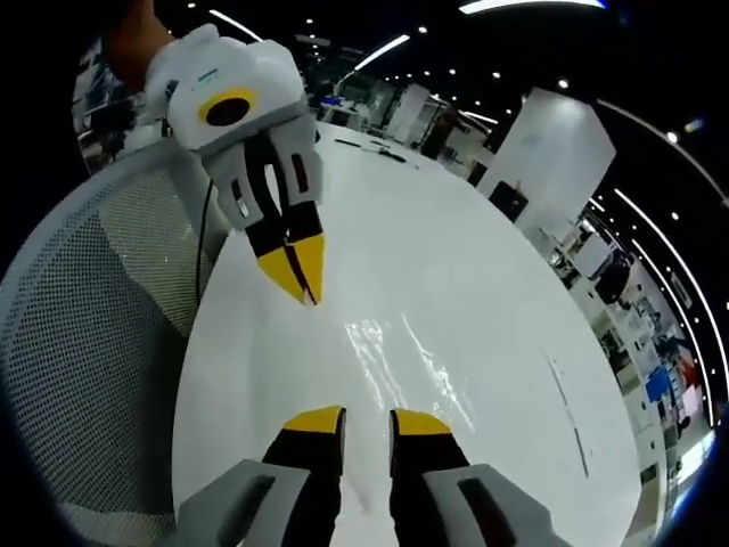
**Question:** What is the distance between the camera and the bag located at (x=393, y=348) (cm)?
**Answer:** Maybe 26.6 cm.

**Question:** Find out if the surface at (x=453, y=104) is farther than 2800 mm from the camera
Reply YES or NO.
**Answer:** YES

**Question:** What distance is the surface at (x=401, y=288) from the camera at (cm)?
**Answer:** Close to 34.5 cm.

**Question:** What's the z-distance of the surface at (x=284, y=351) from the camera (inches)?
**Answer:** 8.5 in or so.

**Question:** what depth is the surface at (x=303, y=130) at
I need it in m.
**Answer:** Estimated at 0.126 m.

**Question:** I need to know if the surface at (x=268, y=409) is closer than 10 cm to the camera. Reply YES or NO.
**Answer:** NO

